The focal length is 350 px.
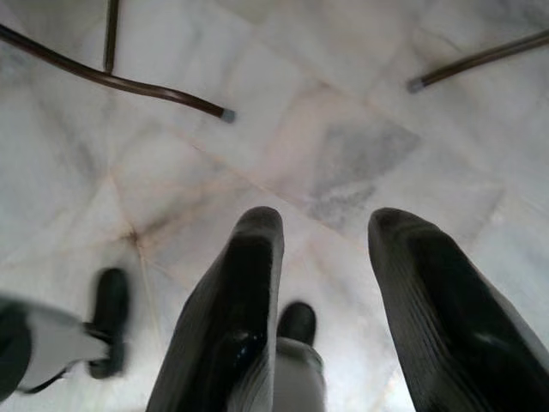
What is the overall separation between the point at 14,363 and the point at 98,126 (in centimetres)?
52.4

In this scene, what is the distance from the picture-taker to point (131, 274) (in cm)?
67.1

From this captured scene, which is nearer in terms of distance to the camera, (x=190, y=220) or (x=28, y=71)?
(x=190, y=220)

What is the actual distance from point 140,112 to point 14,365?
0.53m

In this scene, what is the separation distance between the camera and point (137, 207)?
2.266 feet

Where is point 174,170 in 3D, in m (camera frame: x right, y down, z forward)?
(-0.204, -0.068, 0.697)

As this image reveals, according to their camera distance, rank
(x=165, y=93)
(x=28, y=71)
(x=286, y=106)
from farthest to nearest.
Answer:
1. (x=28, y=71)
2. (x=286, y=106)
3. (x=165, y=93)

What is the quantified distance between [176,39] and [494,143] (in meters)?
0.70

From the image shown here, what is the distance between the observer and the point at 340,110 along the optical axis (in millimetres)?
693

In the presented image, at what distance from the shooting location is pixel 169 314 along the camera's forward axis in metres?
0.65

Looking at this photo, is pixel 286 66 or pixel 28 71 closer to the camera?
pixel 286 66

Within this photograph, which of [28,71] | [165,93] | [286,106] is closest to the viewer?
[165,93]

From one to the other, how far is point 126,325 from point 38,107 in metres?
0.54

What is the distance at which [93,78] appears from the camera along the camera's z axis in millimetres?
583

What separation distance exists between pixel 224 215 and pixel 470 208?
462 millimetres

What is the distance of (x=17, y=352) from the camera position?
34.7 centimetres

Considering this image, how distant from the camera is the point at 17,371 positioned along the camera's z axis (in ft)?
1.14

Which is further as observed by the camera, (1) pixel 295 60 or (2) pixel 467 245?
(1) pixel 295 60

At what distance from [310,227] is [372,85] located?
318mm

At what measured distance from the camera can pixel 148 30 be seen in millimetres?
796

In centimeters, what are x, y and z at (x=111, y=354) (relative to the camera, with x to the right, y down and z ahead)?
(-28.3, 26.0, 59.4)

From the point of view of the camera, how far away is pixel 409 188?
0.65 metres

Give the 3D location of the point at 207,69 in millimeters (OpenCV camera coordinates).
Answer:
(-147, -287, 737)
